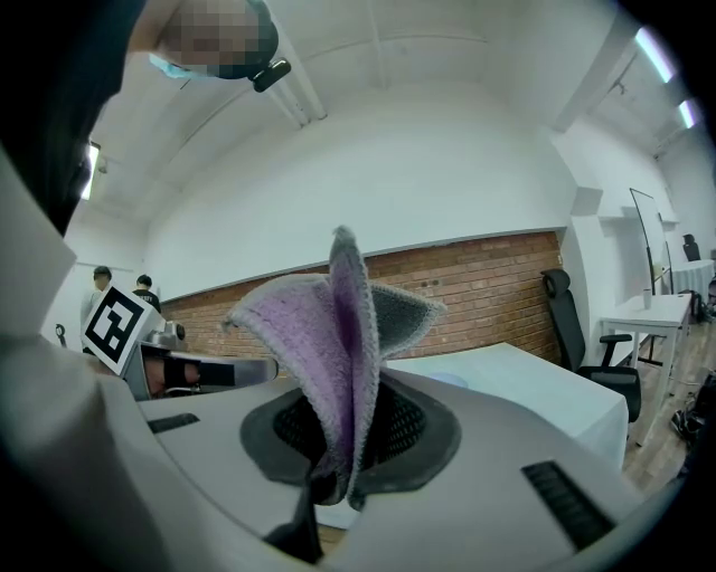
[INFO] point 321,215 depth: 1.026 m
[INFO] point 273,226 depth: 1.100 m
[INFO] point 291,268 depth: 1.046 m
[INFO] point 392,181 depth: 0.952 m
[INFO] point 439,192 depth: 0.884 m
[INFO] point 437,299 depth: 0.965 m
